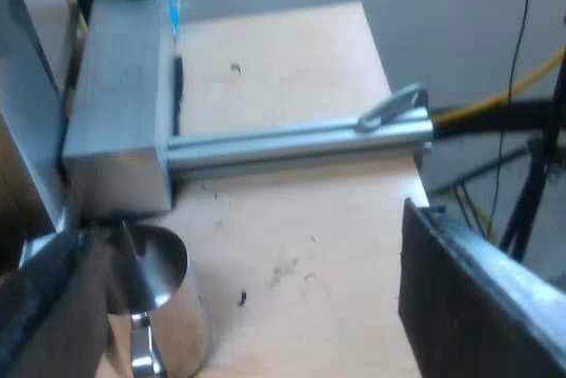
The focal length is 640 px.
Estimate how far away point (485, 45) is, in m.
1.503
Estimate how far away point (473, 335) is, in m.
0.091
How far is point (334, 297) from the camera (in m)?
0.492
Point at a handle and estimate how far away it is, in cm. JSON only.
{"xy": [146, 359], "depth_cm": 37.8}
